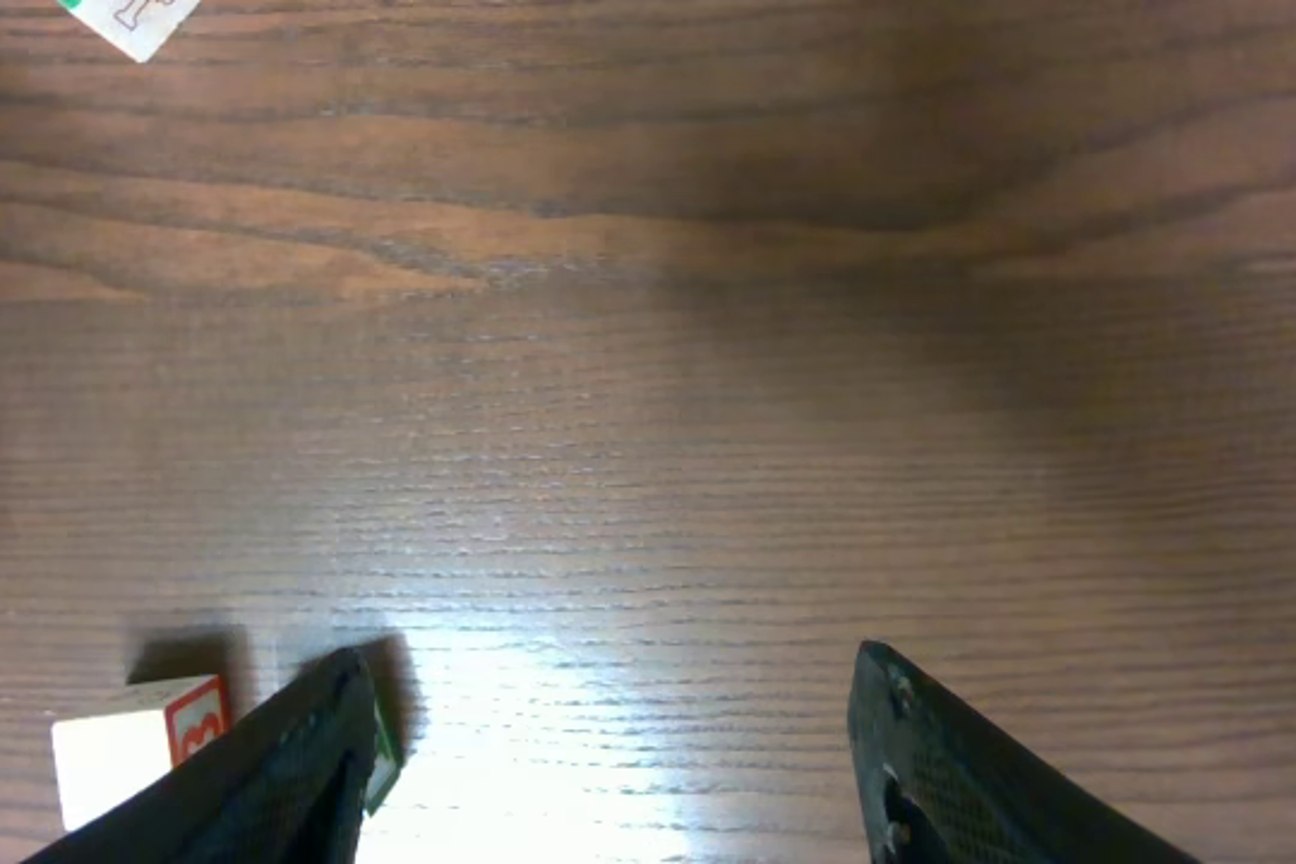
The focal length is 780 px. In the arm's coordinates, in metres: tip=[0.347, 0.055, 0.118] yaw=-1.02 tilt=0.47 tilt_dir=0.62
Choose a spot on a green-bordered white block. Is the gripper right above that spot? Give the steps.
Green-bordered white block: at (138, 39)
Going straight down, the gripper lands at: (614, 567)
Gap right in the image ≈ -0.139 m
Gap up in the image ≈ 0.150 m
Image right, in the arm's axes = (cos(yaw), sin(yaw)) = (cos(-1.02), sin(-1.02)) = (0.523, -0.852)
Image up, in the arm's axes = (-sin(yaw), cos(yaw)) = (0.852, 0.523)
Move = gap right × image right + gap up × image up = -0.139 × (0.523, -0.852) + 0.150 × (0.852, 0.523) = (0.055, 0.197) m
Target = tip + move = (0.347, 0.055) + (0.055, 0.197) = (0.402, 0.252) m
Distance to move = √(0.055² + 0.197²) = 0.205 m
Lined up (within 0.02 m)? 0.205 ≥ 0.02, so no
